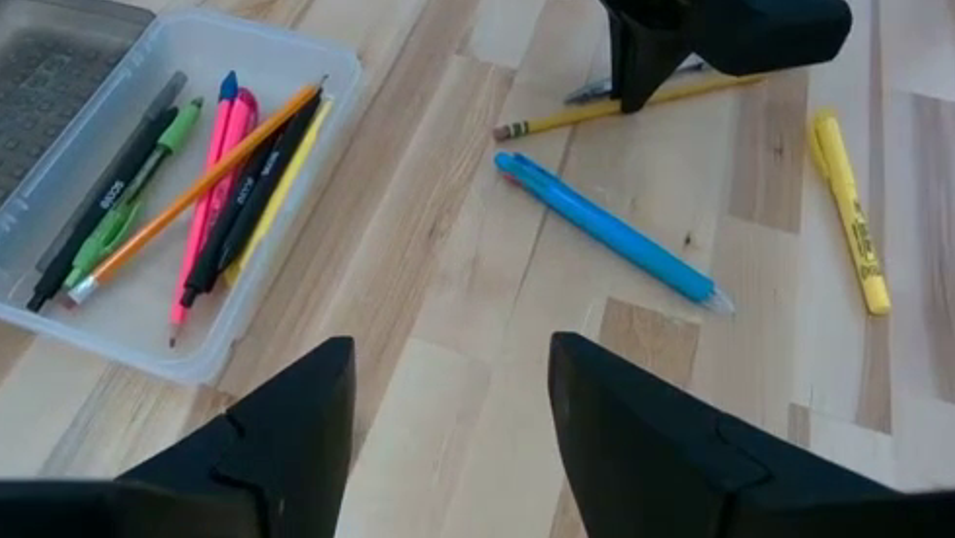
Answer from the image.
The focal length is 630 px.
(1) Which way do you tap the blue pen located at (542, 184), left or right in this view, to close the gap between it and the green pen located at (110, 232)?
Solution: left
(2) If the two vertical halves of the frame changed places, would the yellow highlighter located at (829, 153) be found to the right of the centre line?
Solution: no
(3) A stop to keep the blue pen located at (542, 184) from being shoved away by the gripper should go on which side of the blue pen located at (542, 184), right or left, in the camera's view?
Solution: right
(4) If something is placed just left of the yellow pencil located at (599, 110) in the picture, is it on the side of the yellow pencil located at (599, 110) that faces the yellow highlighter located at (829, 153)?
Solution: no
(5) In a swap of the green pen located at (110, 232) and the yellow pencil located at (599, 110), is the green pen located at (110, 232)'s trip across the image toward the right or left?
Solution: right
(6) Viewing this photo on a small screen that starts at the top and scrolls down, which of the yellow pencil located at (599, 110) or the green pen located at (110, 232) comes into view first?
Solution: the yellow pencil
